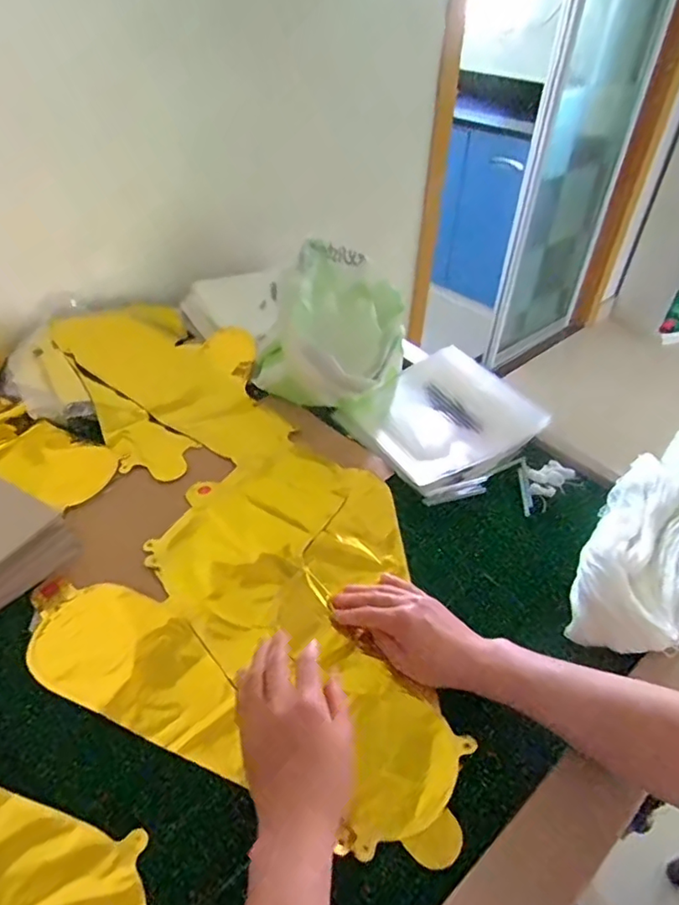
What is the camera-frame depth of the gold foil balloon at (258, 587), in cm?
53.8
